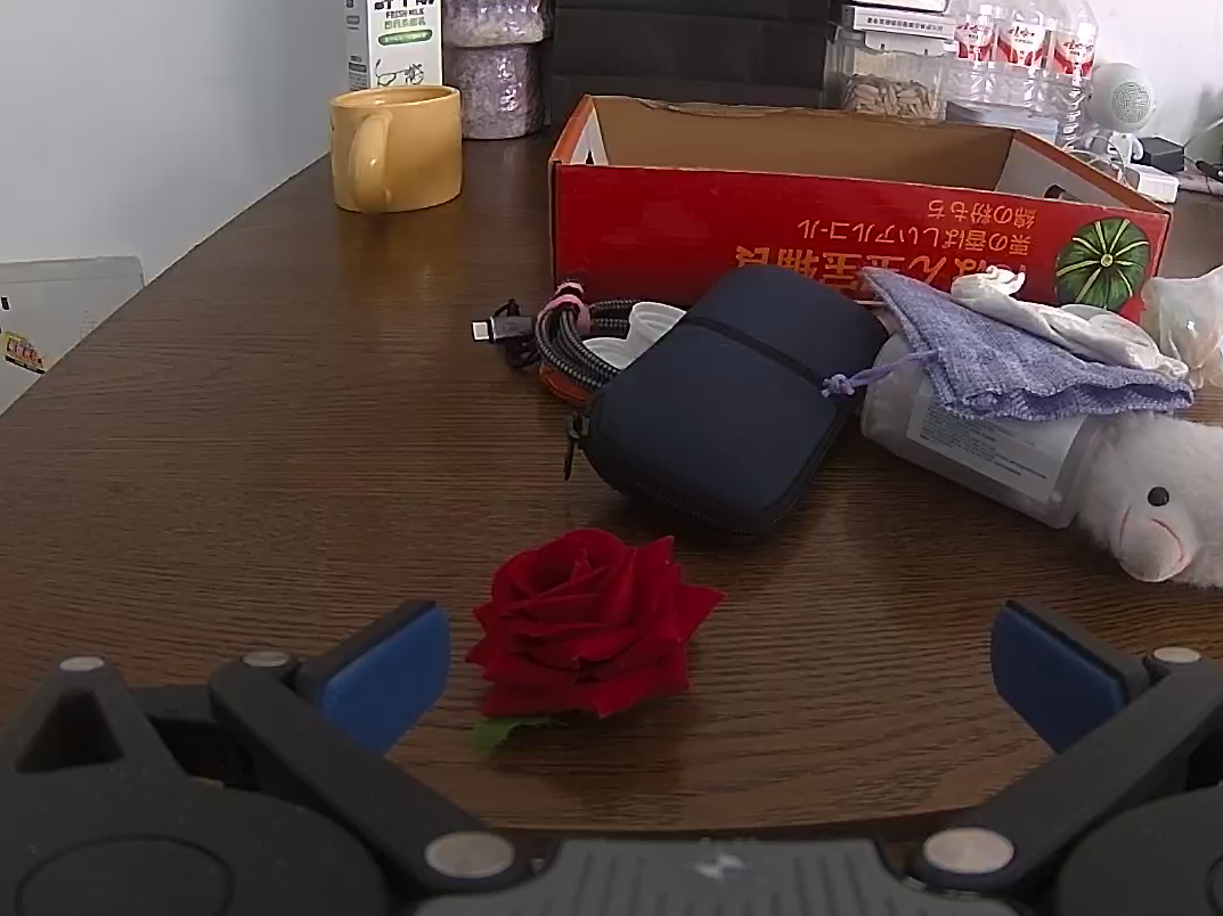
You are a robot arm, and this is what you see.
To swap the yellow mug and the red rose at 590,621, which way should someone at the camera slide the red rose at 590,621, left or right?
left
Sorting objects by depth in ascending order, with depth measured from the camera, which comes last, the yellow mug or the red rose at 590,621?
the yellow mug
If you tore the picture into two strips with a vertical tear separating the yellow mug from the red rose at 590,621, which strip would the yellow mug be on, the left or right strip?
left
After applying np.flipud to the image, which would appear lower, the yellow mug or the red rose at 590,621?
the yellow mug
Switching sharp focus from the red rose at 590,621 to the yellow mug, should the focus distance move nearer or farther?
farther
